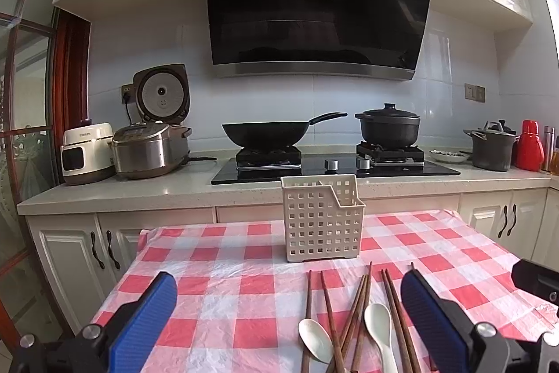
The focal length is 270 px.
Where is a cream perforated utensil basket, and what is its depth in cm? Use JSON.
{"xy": [323, 209], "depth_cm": 47.2}
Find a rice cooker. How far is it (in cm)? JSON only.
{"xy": [86, 149], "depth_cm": 79.4}
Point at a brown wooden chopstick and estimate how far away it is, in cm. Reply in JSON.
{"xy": [404, 326], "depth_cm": 30.8}
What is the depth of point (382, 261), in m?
0.491
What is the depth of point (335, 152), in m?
1.230
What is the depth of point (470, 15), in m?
1.007
